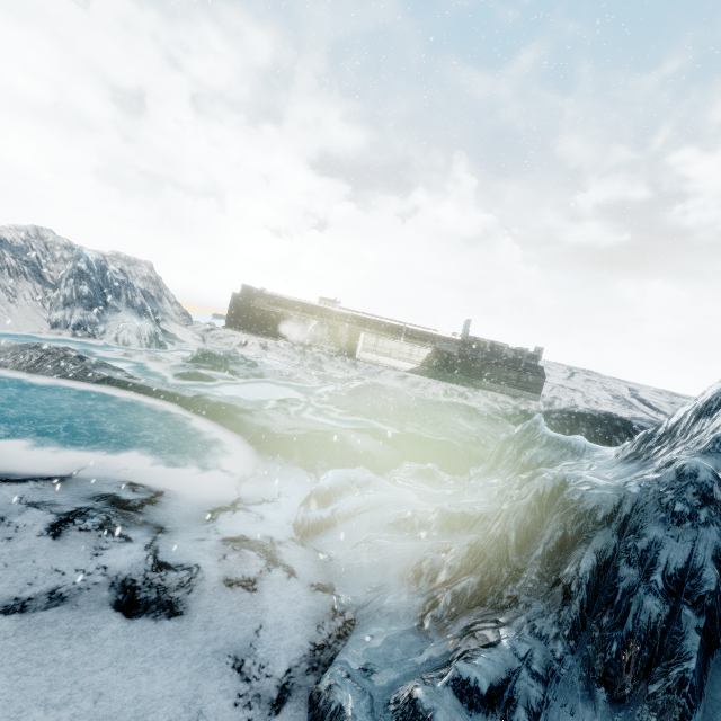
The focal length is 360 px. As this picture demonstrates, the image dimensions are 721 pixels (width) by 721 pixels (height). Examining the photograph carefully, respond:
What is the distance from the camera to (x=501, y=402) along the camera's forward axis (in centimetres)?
3238

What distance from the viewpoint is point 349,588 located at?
234 inches

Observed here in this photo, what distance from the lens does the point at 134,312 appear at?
26.3 metres

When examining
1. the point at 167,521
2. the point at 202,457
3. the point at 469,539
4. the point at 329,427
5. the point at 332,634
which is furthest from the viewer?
the point at 329,427

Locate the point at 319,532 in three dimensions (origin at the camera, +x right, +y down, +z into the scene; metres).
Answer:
(-0.85, 3.54, 7.43)

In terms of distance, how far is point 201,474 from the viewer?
9414 mm

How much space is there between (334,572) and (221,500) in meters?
3.37

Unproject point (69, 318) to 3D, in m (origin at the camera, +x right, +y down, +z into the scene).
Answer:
(-17.86, -2.59, 22.11)

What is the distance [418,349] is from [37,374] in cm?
2859

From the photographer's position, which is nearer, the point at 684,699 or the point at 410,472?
the point at 684,699

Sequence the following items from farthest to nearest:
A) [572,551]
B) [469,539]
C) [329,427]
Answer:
[329,427], [469,539], [572,551]

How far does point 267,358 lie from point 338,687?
28.0 meters

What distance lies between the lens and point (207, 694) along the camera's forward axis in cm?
407

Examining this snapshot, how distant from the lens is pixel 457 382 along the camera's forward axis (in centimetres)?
3569

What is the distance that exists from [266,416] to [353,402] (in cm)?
681

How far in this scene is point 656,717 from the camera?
3.05 metres

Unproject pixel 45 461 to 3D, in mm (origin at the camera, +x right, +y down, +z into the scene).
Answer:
(-7274, 2329, 8328)

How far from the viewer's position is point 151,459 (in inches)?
384

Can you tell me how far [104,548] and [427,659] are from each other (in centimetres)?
500

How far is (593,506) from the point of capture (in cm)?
436

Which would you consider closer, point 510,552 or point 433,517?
point 510,552

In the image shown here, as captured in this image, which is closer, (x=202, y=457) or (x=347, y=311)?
(x=202, y=457)

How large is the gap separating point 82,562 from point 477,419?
18.9 metres
